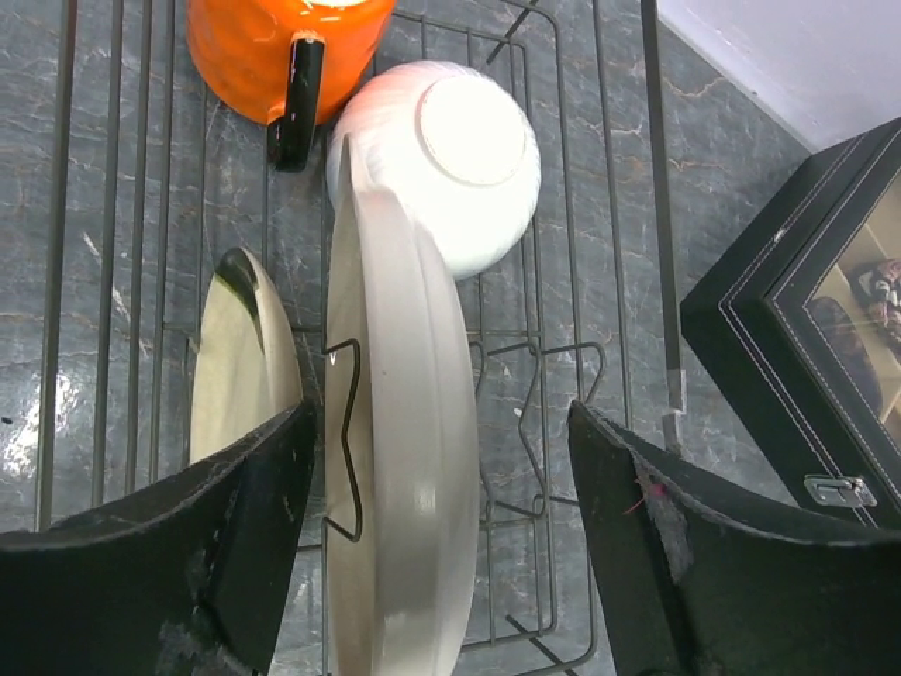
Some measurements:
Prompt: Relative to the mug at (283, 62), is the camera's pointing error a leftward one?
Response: no

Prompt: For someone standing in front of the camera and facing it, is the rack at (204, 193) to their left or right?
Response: right

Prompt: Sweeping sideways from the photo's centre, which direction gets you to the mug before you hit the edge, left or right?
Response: left

